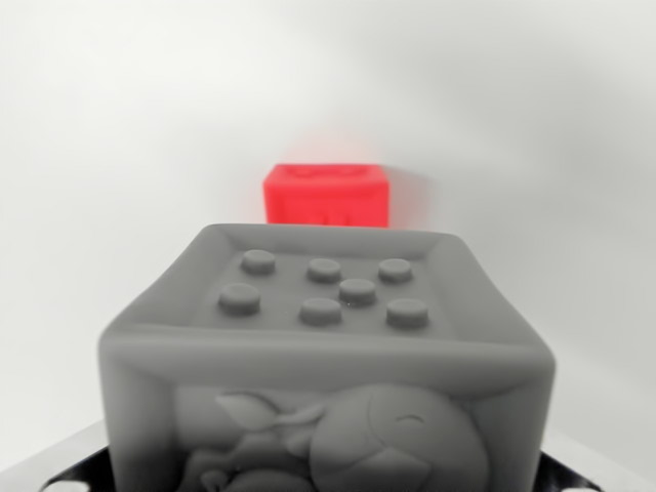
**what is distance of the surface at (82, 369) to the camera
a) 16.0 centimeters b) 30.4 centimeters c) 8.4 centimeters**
b

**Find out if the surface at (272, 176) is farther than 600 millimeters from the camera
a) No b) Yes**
a

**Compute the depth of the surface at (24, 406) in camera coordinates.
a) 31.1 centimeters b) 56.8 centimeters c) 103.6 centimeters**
a

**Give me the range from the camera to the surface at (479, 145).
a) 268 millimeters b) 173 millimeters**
a

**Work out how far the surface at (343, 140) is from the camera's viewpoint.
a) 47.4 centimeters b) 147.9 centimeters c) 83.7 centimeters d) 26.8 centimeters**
d

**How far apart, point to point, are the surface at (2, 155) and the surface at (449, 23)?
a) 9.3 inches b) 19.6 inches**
a

